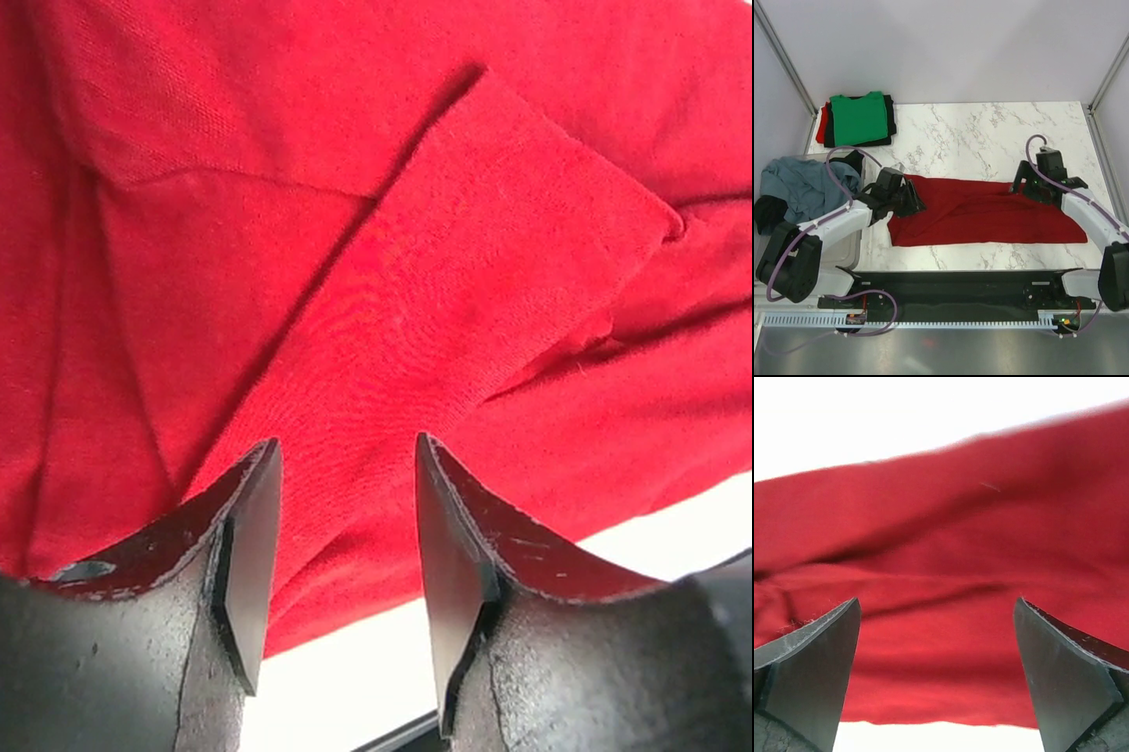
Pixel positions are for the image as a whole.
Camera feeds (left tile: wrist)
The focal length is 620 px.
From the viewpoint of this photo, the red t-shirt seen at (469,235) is 0.194 m away.
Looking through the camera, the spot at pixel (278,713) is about 0.239 m away.
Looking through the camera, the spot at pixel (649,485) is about 0.300 m away.
